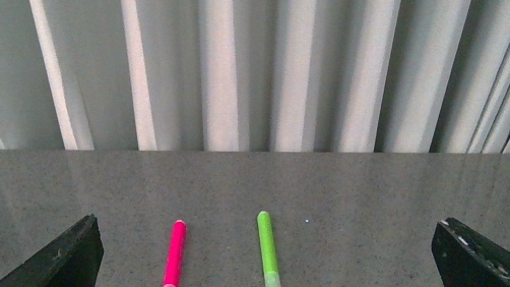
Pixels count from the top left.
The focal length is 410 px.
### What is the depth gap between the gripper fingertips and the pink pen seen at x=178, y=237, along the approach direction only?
272 millimeters

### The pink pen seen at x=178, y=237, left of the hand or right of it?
left

